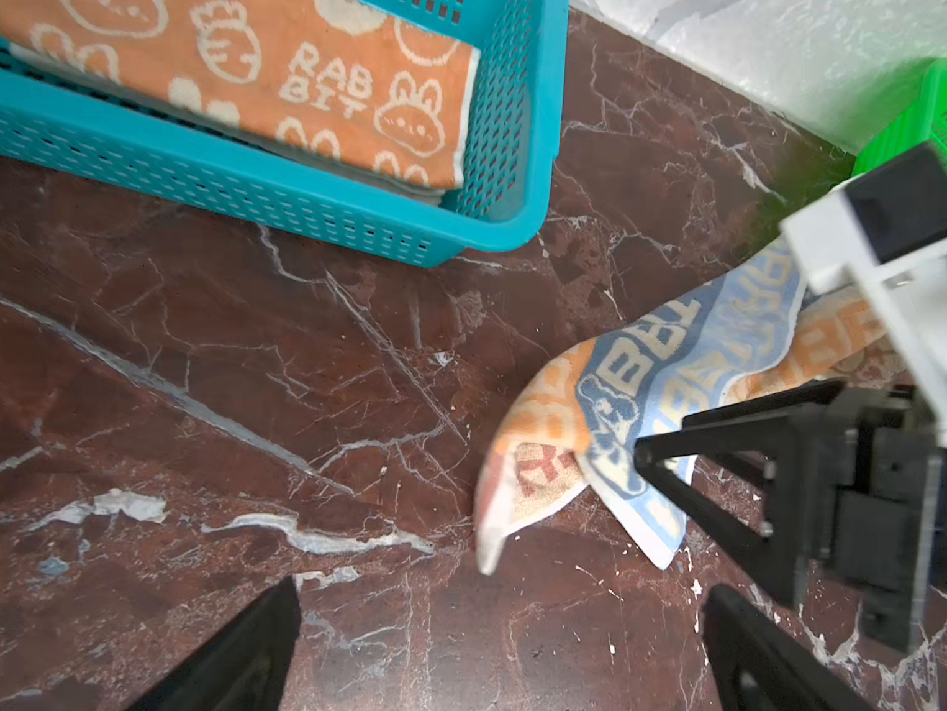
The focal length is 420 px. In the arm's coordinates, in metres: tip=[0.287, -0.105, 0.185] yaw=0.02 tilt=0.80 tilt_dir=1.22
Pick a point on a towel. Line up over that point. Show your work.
Towel: pixel (709, 350)
Going straight down, the gripper lands at: (392, 540)
Gap right in the picture ~ 0.237 m
Gap up in the picture ~ 0.127 m
Picture right, in the arm's axes = (cos(yaw), sin(yaw)) = (cos(0.02), sin(0.02)) = (1.000, 0.020)
Picture up, in the arm's axes = (-sin(yaw), cos(yaw)) = (-0.020, 1.000)
Move = gap right * picture right + gap up * picture up = 0.237 * (1.000, 0.020) + 0.127 * (-0.020, 1.000) = (0.234, 0.132) m
Target = tip + move = (0.287, -0.105) + (0.234, 0.132) = (0.521, 0.027) m
Length of the move = sqrt(0.234**2 + 0.132**2) = 0.269 m
Already lined up (within 0.02 m)? 0.269 >= 0.02, so no
